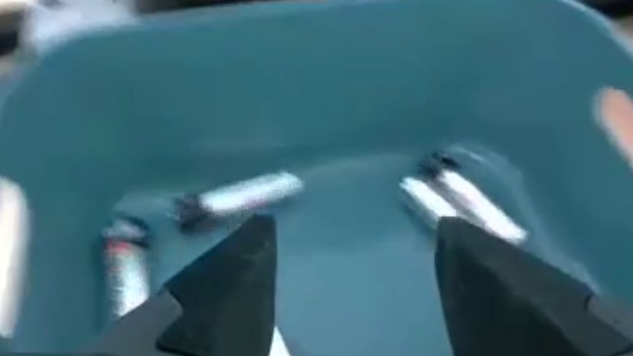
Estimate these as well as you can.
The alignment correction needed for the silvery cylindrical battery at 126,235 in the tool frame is 0.08 m left and 0.05 m down.
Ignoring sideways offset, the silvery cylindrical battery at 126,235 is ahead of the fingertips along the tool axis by 0.09 m.
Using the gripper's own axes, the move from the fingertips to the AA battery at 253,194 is 0.03 m left, 0.04 m down and 0.11 m forward.
